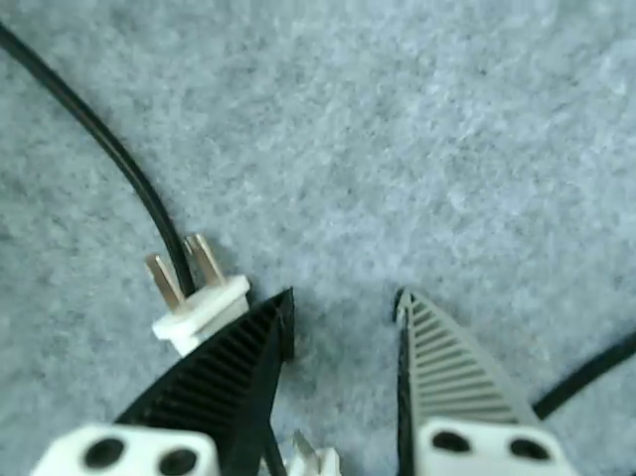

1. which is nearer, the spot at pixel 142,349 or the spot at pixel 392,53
The spot at pixel 392,53.
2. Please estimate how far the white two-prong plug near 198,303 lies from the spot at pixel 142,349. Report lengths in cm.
3.3 cm.
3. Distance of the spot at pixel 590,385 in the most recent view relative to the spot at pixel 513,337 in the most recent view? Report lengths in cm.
3.0 cm.
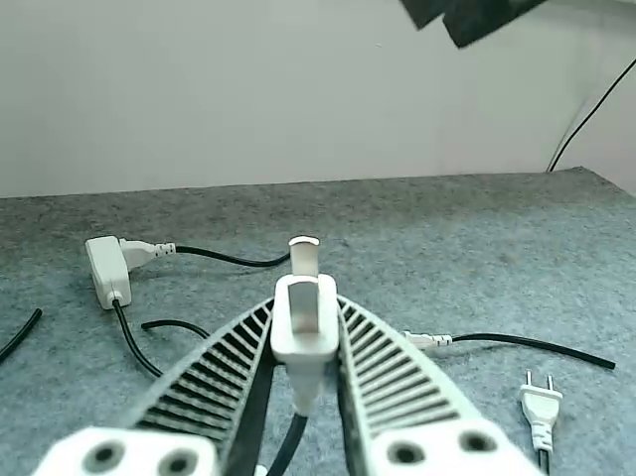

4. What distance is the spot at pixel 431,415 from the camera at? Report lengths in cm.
8.8 cm.
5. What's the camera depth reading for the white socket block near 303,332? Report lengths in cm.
11.2 cm.
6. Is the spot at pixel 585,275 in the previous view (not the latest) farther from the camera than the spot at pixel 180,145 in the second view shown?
No.
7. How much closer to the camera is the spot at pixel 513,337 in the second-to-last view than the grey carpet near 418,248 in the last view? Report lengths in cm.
32.9 cm.
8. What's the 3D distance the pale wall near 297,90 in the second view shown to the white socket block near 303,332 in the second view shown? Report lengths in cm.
39.9 cm.
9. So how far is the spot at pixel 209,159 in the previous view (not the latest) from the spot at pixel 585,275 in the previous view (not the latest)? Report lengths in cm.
10.5 cm.
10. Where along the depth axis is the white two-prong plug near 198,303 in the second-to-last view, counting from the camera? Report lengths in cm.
12.2 cm.
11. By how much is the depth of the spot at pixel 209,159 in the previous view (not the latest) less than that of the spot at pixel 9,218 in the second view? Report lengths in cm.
32.3 cm.
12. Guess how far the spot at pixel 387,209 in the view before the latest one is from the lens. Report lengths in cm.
11.8 cm.
